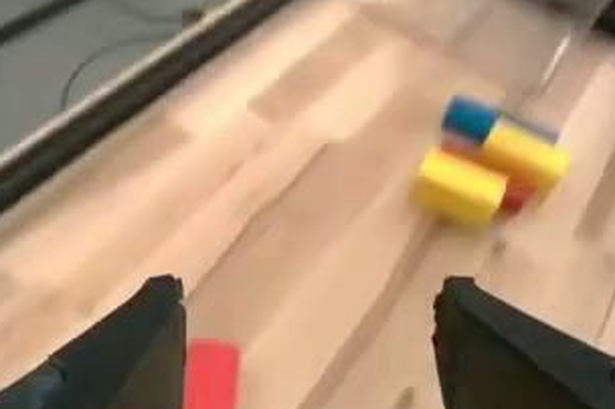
Should a planner that only sees the left half of the picture be able to grasp the yellow block at <460, 187>?
=> No
In the picture, is moving to the yellow block at <460, 187> from the centre a move away from or towards the right edge?
=> Towards
